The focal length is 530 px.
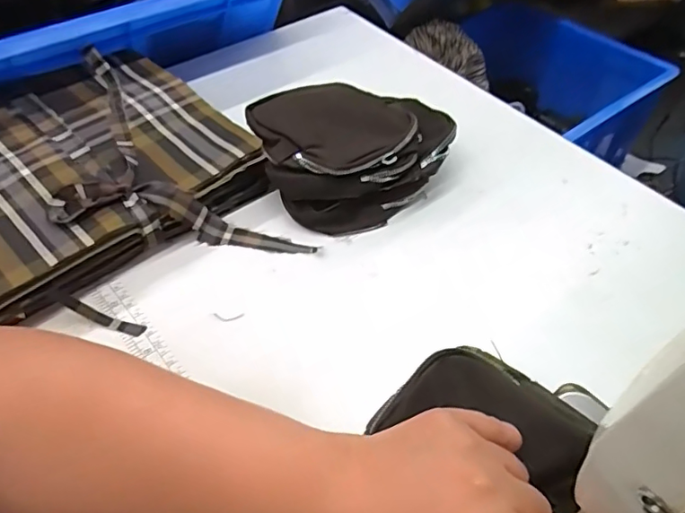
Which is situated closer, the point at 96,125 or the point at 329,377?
the point at 329,377

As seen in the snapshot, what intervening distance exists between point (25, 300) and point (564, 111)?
107.4 centimetres

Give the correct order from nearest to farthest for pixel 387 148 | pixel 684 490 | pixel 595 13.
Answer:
pixel 684 490
pixel 387 148
pixel 595 13

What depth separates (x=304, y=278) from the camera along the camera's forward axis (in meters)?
0.415

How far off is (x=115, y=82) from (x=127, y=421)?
348mm

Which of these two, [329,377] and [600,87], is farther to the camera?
[600,87]

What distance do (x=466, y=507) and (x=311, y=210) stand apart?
26.2 cm

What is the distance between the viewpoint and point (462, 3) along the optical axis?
1.027m

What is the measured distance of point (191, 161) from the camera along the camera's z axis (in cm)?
43.7

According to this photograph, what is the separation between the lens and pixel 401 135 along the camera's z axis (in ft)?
1.508

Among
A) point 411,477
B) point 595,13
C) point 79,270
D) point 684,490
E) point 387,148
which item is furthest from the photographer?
point 595,13

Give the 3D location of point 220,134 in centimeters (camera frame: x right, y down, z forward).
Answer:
(-10.7, -10.7, 46.5)

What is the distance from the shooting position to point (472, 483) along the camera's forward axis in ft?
0.809

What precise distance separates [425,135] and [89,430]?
1.185ft

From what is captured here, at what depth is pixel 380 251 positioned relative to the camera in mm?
438

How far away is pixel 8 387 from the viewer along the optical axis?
25.7cm

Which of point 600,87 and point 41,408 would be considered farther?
point 600,87

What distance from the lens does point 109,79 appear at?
1.635ft

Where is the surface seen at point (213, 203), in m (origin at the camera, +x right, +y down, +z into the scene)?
(-0.107, -0.044, 0.438)

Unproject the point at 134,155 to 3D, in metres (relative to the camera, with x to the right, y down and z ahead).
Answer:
(-0.170, -0.082, 0.433)

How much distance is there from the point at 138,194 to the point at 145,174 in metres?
0.026

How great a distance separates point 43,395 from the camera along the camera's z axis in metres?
0.262

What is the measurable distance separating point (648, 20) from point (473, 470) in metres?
2.168
